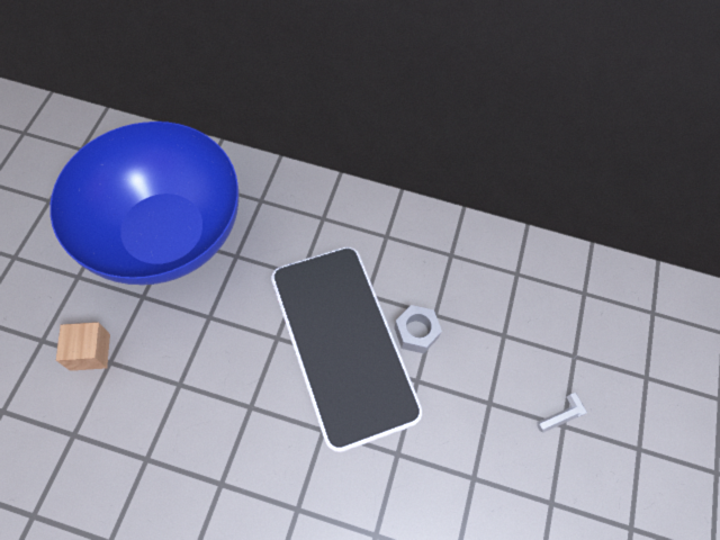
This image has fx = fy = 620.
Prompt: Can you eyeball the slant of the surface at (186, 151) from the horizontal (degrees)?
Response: 59

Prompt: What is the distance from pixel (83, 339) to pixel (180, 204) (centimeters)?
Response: 14

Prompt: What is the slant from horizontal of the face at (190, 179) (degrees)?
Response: 39

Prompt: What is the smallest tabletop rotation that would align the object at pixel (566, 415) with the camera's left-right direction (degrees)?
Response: 23

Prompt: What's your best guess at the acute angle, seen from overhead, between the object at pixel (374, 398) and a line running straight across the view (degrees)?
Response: 70

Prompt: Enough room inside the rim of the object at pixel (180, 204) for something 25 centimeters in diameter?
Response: No

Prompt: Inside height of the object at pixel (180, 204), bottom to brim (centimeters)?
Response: 5

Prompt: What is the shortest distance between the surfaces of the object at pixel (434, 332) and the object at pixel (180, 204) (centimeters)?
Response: 15

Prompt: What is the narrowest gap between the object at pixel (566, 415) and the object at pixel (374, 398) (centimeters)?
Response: 9

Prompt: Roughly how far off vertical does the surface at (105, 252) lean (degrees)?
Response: 50

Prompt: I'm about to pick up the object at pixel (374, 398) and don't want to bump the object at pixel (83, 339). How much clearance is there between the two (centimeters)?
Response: 13

